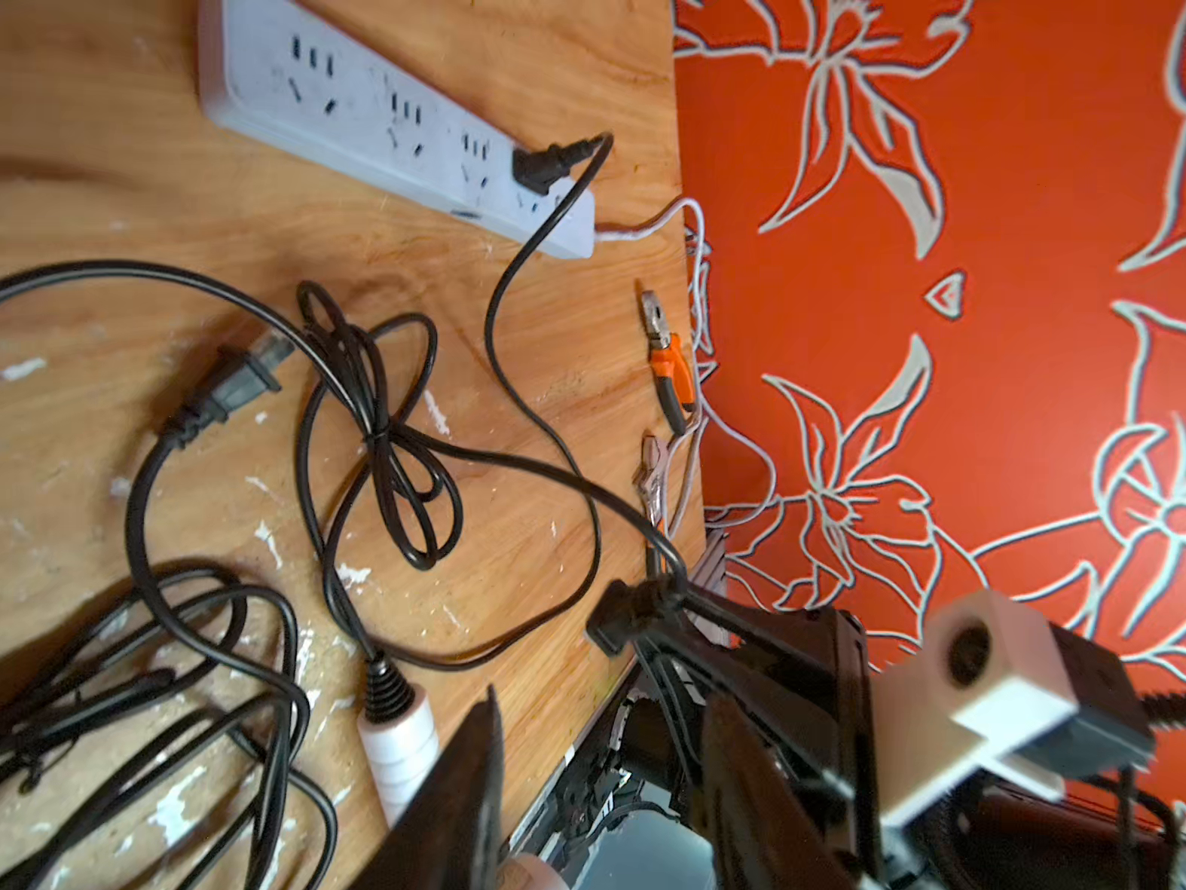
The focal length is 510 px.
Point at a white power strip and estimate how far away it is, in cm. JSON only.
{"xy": [297, 86], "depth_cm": 19.5}
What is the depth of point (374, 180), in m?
0.237
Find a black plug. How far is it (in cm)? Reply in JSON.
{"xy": [241, 378], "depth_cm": 18.8}
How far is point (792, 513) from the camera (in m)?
0.678
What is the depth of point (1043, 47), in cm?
43.1
